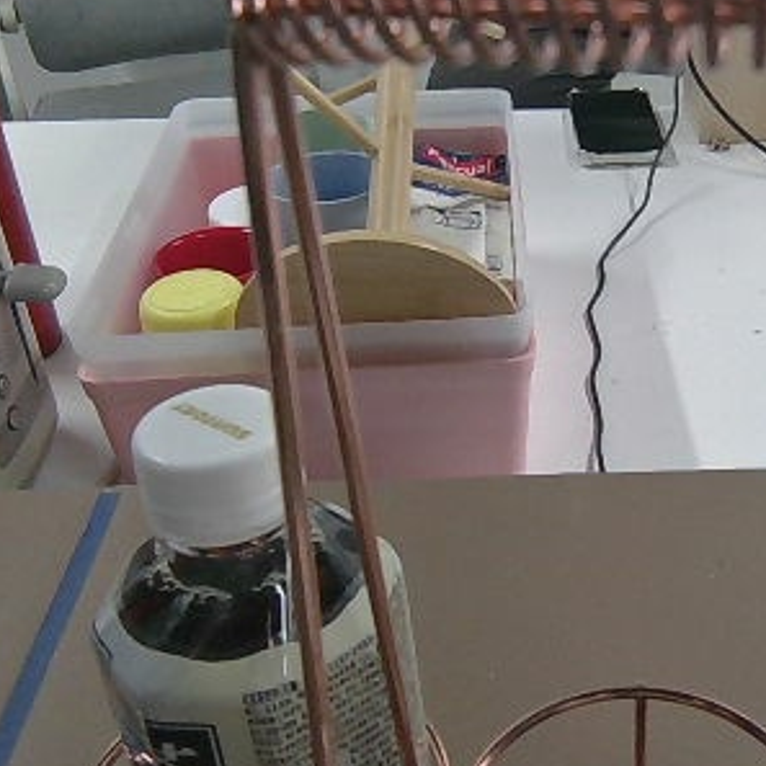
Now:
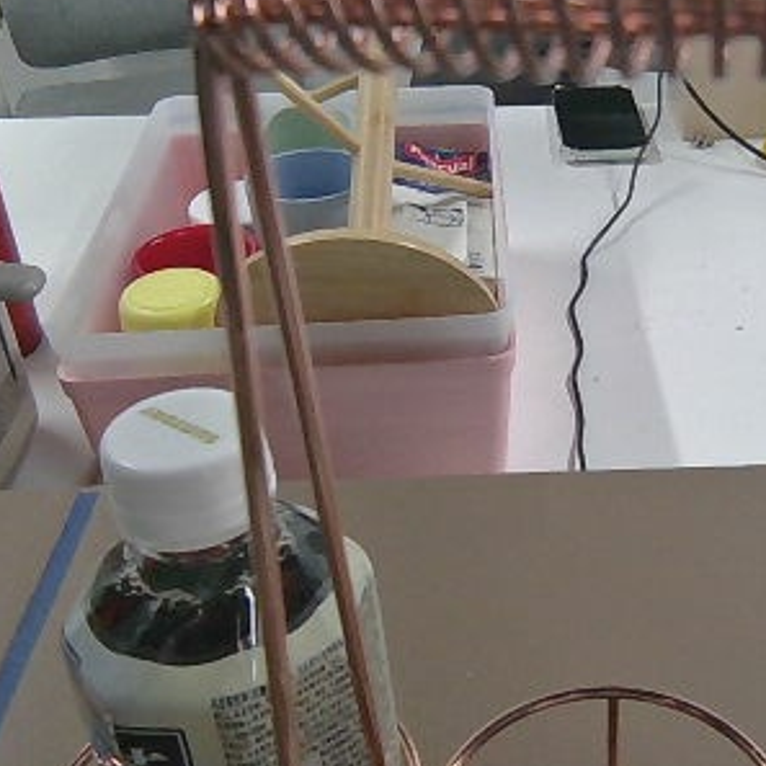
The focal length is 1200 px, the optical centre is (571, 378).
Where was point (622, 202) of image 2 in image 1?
[639, 205]
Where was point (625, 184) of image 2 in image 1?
[642, 187]
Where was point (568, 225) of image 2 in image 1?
[586, 228]
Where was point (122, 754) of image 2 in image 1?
[153, 749]
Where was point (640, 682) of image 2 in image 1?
[668, 682]
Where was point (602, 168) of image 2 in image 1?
[618, 171]
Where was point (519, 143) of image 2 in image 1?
[536, 146]
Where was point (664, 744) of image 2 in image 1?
[691, 745]
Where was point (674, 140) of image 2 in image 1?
[690, 143]
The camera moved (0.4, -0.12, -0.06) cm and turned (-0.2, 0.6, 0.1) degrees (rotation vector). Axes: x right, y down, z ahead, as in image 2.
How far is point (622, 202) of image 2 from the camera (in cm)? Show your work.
In image 1: (639, 205)
Lens distortion: small
Corrected for the turn = (639, 205) rotated by (0.2, -0.6, -0.1) degrees = (626, 201)
Disparity in x = 626 - 622 = 4 px, too small to triangulate
Depth by eye ≈ 100.6 cm
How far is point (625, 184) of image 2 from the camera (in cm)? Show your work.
In image 1: (642, 187)
Lens distortion: small
Corrected for the turn = (642, 187) rotated by (0.2, -0.6, -0.1) degrees = (629, 183)
Disparity in x = 629 - 625 = 4 px, too small to triangulate
Depth by eye ≈ 103.4 cm
